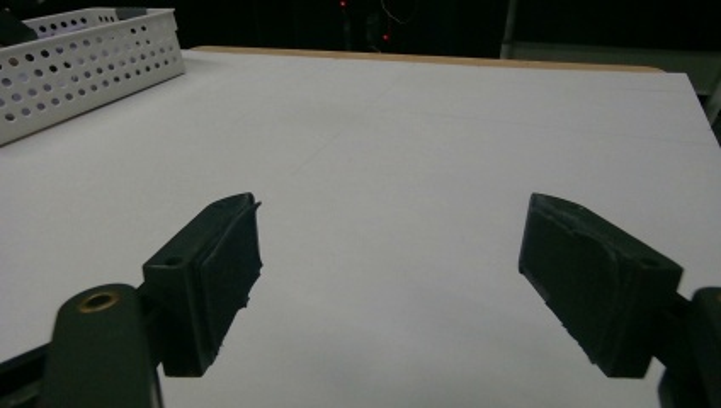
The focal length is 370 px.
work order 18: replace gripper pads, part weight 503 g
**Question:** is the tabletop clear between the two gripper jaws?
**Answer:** yes, it's clear

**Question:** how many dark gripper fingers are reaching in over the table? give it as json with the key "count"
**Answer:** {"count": 2}

**Question:** What's the 3D distance the surface at (x=323, y=288) to the surface at (x=296, y=284) (m)?
**Answer:** 0.017 m

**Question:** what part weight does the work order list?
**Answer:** 503 g

**Question:** Could you check if the basket near (x=87, y=70) is closer to the camera than 0.19 m? Answer yes or no.
**Answer:** no

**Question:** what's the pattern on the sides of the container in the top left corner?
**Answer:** rows of round holes

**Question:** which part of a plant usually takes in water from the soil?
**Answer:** the roots

**Question:** Determine the distance from the surface at (x=303, y=186) to the basket near (x=87, y=70). I need it in m.
**Answer:** 0.352 m

